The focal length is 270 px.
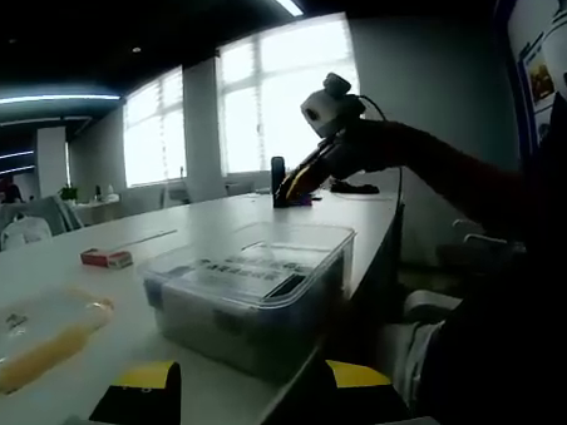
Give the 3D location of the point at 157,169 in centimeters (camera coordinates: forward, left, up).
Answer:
(371.9, 190.8, 69.3)

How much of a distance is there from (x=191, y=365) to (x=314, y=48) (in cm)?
296.8

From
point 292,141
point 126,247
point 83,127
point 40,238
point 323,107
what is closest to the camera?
point 323,107

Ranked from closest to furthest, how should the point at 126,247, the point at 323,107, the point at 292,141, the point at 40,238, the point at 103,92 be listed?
the point at 323,107 → the point at 126,247 → the point at 40,238 → the point at 292,141 → the point at 103,92

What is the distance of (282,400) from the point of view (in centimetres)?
14.9

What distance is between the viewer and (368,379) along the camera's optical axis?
0.082m

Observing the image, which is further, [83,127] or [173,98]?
[83,127]

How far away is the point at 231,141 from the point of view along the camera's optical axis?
10.166 feet

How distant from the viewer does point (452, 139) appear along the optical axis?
199.2cm

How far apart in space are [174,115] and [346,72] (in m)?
2.411

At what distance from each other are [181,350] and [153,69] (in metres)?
4.398

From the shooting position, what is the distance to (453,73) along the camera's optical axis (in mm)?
1843

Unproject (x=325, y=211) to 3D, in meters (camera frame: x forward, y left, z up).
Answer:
(1.009, -0.160, 0.006)

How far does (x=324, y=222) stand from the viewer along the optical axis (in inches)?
30.55

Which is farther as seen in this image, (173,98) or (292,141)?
(173,98)

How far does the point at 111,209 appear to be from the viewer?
2.606 m

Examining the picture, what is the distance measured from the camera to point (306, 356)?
0.198 metres

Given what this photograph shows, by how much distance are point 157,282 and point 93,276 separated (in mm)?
282

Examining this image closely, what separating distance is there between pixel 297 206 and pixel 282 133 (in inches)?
71.62

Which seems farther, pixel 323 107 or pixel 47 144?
pixel 47 144

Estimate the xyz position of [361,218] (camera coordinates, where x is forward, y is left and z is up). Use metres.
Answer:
(0.838, -0.255, -0.017)

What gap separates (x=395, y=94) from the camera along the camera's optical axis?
2166 mm

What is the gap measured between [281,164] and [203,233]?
0.550 metres
